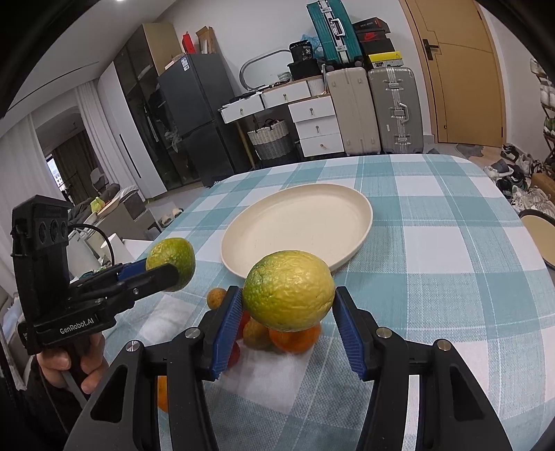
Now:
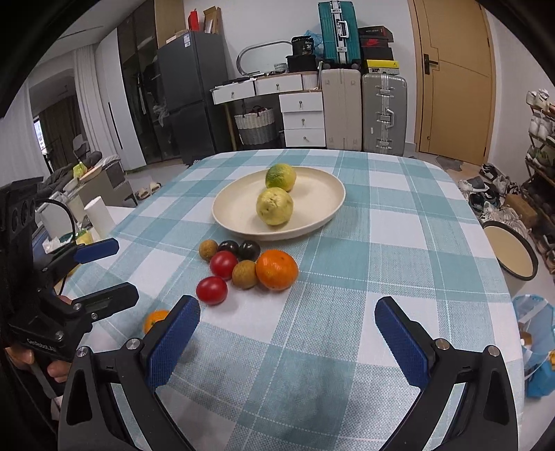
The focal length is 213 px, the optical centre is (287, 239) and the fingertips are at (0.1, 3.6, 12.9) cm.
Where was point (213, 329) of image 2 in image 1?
[227, 395]
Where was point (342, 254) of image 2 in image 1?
[375, 294]
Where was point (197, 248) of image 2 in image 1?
[206, 297]
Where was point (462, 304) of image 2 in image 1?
[515, 339]
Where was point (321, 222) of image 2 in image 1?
[348, 256]
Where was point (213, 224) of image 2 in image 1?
[223, 266]
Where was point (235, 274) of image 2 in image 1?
[245, 335]
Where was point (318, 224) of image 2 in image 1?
[345, 259]
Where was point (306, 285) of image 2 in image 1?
[332, 341]
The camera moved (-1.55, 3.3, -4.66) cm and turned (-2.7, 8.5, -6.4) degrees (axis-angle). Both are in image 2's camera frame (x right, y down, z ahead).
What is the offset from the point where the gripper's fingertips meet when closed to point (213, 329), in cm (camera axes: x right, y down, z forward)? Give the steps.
Same point in image 1: (227, 395)
Lens distortion: too large to triangulate
Estimated depth ≈ 18.3 cm
Right of the camera ≈ -7.1 cm
Down from the camera ≈ 8.6 cm
From the fingertips = (right, down, depth) - fingertips = (-7.1, 8.6, 18.3) - (0.1, 3.6, 12.9) = (-7.2, 5.0, 5.4) cm
Would the fingertips close on that exact spot? no
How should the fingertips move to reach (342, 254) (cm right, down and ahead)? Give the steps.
Same point in image 1: (375, 294)
Lens distortion: too large to triangulate
Estimated depth ≈ 24.4 cm
Right of the camera ≈ 6.5 cm
Down from the camera ≈ 1.7 cm
From the fingertips = (right, down, depth) - fingertips = (6.5, 1.7, 24.4) - (0.1, 3.6, 12.9) = (6.4, -1.9, 11.5) cm
Would the fingertips close on that exact spot? no
